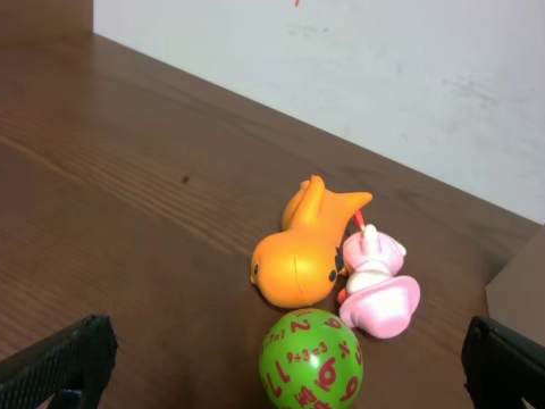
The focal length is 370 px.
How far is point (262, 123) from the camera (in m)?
0.57
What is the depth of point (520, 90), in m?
0.50
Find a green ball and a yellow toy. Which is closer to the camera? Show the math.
Green ball: pixel (311, 368), depth ~ 21.0 cm
Yellow toy: pixel (294, 272), depth ~ 27.3 cm
Comparison: 21.0 < 27.3
Answer: green ball
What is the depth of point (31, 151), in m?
0.37
